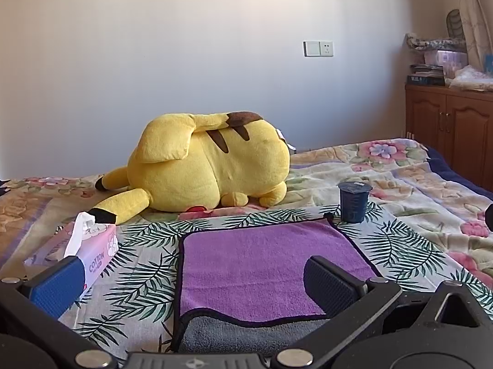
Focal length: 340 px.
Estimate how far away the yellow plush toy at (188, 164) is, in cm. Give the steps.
Actual size ~ 21.8 cm
Edges: (183, 114), (193, 206)
Size in pixels = sqrt((193 - 183)**2 + (206 - 114)**2) = 93 px
Distance = focal length * actual size / size in pixels = 340 * 21.8 / 93 = 79.7 cm
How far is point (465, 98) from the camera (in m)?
1.23
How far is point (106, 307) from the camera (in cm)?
42.4
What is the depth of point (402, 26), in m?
1.64
